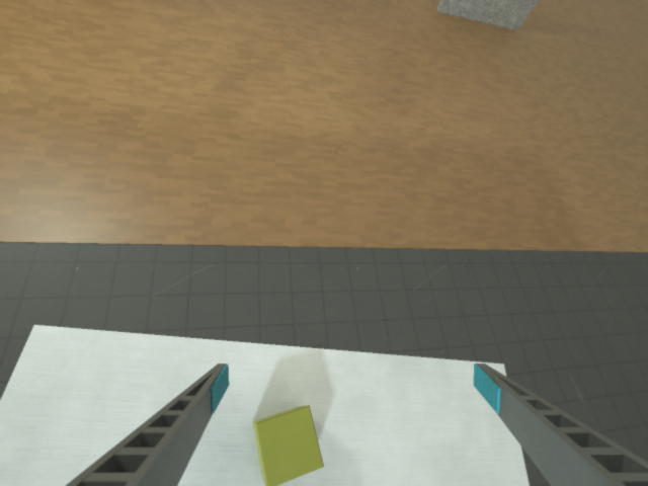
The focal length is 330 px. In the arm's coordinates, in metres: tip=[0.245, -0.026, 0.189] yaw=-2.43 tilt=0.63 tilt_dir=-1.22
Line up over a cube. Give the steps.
Cube: pixel (287, 446)
Spot straight below the gripper: (291, 393)
Gap right in the picture ≈ -0.008 m
Gap up in the picture ≈ -0.032 m
Picture right, in the arm's axes = (cos(yaw), sin(yaw)) = (cos(-2.43), sin(-2.43)) = (-0.757, -0.653)
Picture up, in the arm's axes = (-sin(yaw), cos(yaw)) = (0.653, -0.757)
Move = gap right · picture right + gap up · picture up = -0.008 · (-0.757, -0.653) + (-0.032) · (0.653, -0.757) = (-0.015, 0.029) m
New position = tip + move = (0.245, -0.026) + (-0.015, 0.029) = (0.230, 0.003) m
Length of the move = √((-0.015)² + 0.029²) = 0.033 m
Already lined up (within 0.02 m)? 0.033 ≥ 0.02, so no
